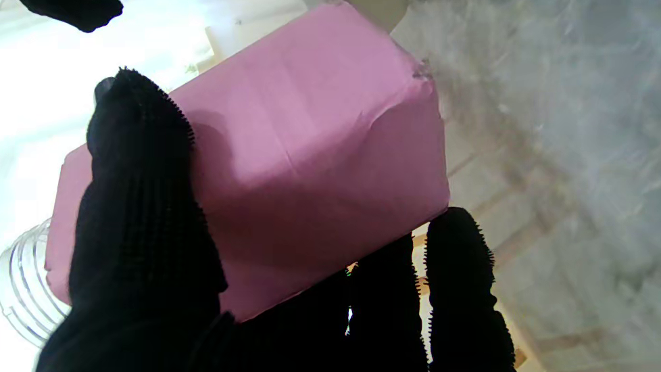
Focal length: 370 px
The camera sees the surface at (528, 266) at a depth of 24.9cm.
Looking at the surface at (559, 13) and the surface at (564, 340), what sits nearer the lens is the surface at (559, 13).
The front-to-back separation from the surface at (659, 246) back to the surface at (202, 64) is 52.4cm.
Relative to the camera, the surface at (611, 271) sits at a depth of 15.7cm.
The surface at (497, 271) appears at a camera distance of 33.3cm.
